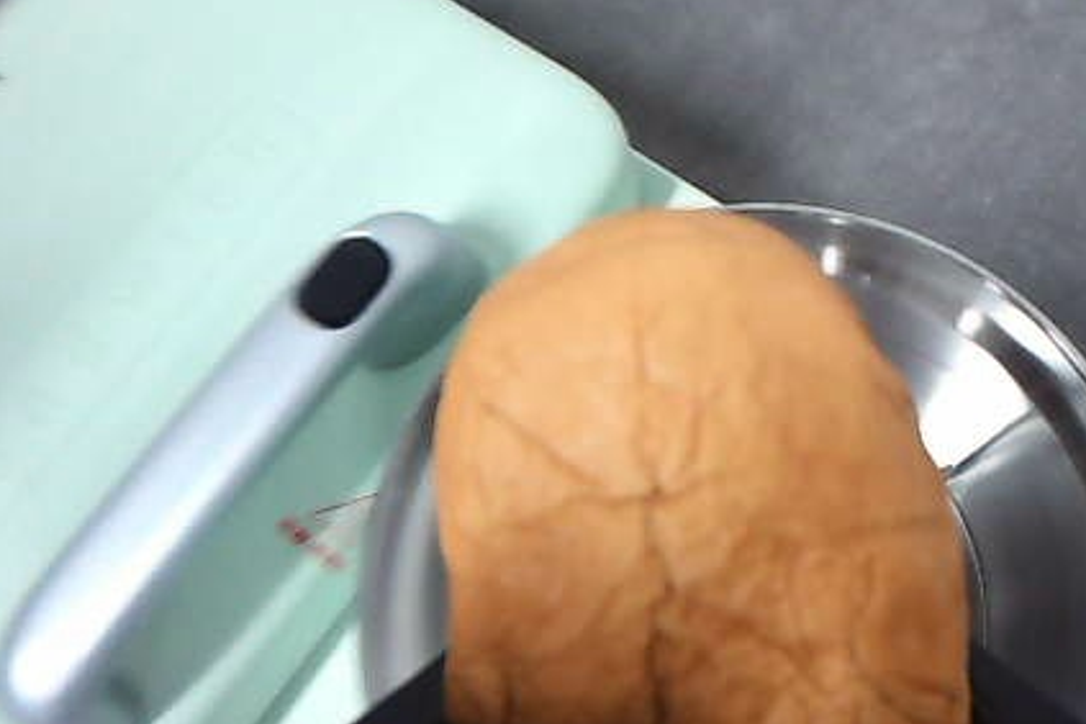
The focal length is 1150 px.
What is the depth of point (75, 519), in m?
0.282
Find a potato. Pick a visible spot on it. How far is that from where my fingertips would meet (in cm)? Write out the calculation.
Where the fingertips would meet: at (715, 676), depth: about 12.3 cm
Potato: at (699, 609), depth: about 9.6 cm
Ahead = object depth - fingertip depth = 9.6 - 12.3 = -2.7 cm
Right of the fingertips: about -0.1 cm
Down from the fingertips: about -1.2 cm
Straight-line distance = sqrt(ahead^2 + right^2 + down^2) = sqrt((-2.7)^2 + (-0.1)^2 + (-1.2)^2) = 3.0 cm
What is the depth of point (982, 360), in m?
0.230
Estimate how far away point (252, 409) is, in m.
0.250
